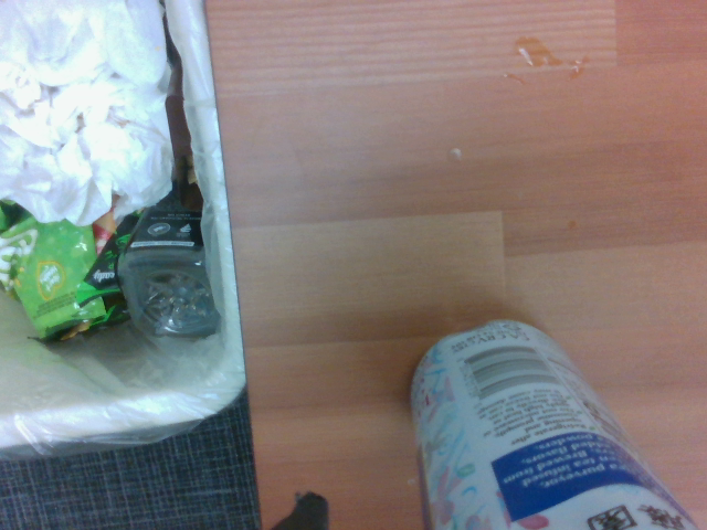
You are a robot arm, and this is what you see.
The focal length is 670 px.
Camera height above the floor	23.0 cm.
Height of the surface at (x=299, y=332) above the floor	0.0 cm.
